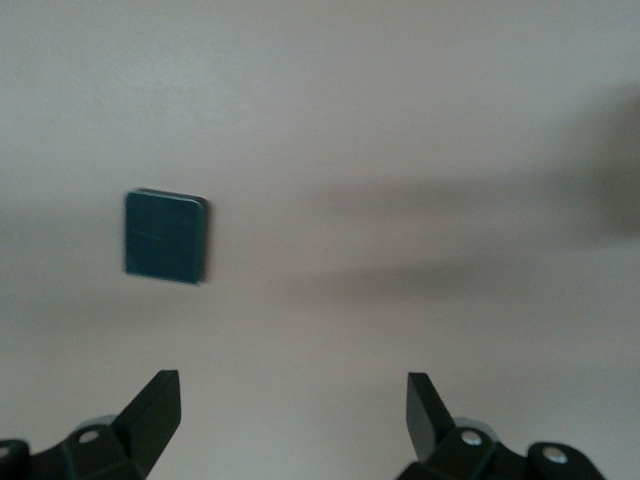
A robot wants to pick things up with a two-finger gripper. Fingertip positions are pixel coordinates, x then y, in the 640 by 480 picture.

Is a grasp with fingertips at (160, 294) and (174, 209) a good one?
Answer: No

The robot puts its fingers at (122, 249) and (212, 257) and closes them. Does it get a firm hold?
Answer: Yes

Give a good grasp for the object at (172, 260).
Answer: [[121, 228], [214, 242]]

